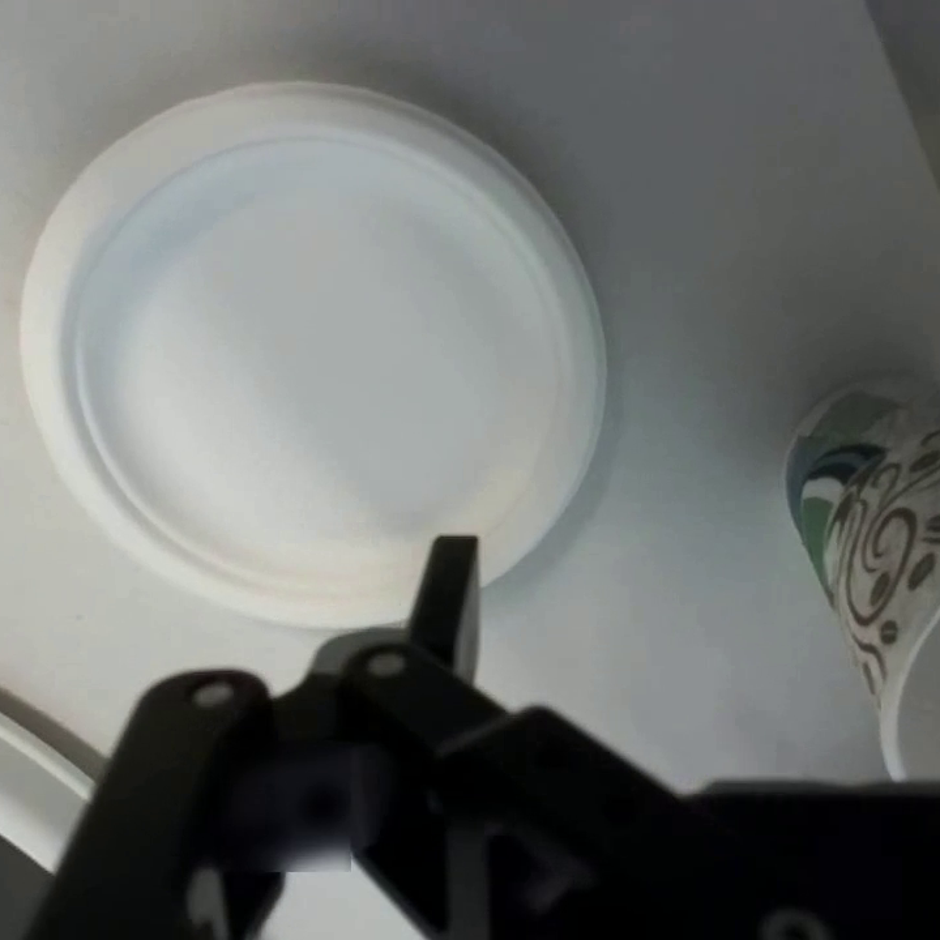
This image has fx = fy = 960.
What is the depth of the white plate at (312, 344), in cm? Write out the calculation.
Actual span ≈ 15.0 cm
Opposite edges: (54, 460), (568, 244)
Apparent span = √((568 − 54)² + (460 − 244)²) = 558 px
Distance = focal length × actual span ÷ apparent span = 960 × 15.0 ÷ 558 = 25.8 cm
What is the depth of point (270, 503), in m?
0.281
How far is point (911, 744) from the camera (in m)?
0.193
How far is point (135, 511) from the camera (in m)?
0.268
